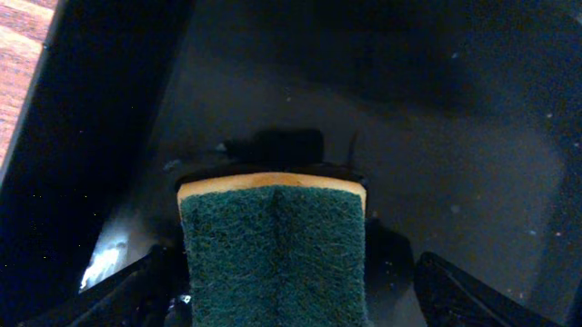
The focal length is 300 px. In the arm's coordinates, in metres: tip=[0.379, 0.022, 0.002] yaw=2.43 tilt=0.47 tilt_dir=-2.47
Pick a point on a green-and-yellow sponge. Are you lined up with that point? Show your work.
Green-and-yellow sponge: pixel (274, 250)
Spot straight below the gripper: (292, 272)
Gap right in the image ≈ -0.006 m
Gap up in the image ≈ 0.010 m
Image right, in the arm's axes = (cos(yaw), sin(yaw)) = (cos(2.43), sin(2.43)) = (-0.757, 0.653)
Image up, in the arm's axes = (-sin(yaw), cos(yaw)) = (-0.653, -0.757)
Move = gap right × image right + gap up × image up = -0.006 × (-0.757, 0.653) + 0.010 × (-0.653, -0.757) = (-0.002, -0.011) m
Target = tip + move = (0.379, 0.022) + (-0.002, -0.011) = (0.377, 0.011) m
Distance to move = √((-0.002)² + (-0.011)²) = 0.011 m
Lined up (within 0.02 m)? 0.011 < 0.02, so yes
